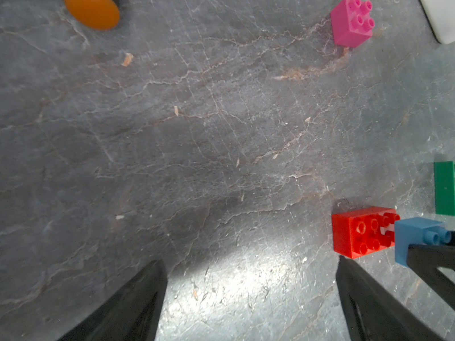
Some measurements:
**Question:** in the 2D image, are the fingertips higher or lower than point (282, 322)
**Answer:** higher

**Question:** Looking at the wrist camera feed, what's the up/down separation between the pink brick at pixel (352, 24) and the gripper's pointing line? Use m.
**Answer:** up: 0.119 metres

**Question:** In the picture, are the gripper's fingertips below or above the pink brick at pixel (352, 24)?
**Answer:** below

